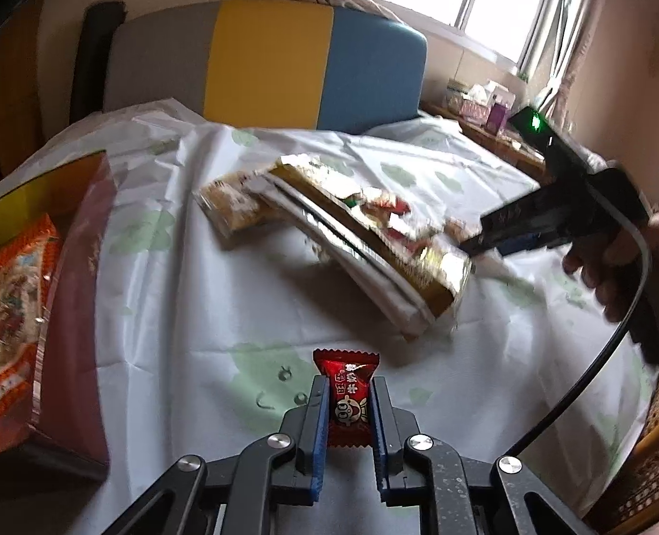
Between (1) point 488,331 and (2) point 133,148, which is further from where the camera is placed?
(2) point 133,148

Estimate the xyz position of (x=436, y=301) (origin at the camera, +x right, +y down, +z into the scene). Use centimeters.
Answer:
(6.1, 1.9, 15.9)

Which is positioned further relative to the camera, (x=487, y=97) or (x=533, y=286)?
(x=487, y=97)

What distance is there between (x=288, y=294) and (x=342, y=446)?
0.311 ft

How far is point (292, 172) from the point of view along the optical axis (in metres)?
0.223

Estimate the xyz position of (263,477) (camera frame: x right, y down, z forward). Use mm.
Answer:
(-17, 49, 56)

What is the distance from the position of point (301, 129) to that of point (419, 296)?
2.915 ft

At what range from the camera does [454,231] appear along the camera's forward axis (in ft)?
0.914

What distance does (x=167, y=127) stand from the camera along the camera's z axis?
427 millimetres

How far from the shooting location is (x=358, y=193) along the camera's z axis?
0.238 metres

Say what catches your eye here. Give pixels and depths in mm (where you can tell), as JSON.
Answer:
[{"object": "maroon box", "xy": [86, 284]}, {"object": "small red candy", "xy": [347, 394], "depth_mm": 109}]

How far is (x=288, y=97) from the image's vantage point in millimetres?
824

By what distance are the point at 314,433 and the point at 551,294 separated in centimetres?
29.2

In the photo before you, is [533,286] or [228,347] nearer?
[228,347]

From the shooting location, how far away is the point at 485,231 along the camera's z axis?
0.190 metres

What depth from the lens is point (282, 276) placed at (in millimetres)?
184

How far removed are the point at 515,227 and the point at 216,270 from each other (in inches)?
7.90

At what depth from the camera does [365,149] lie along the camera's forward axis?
0.418 meters
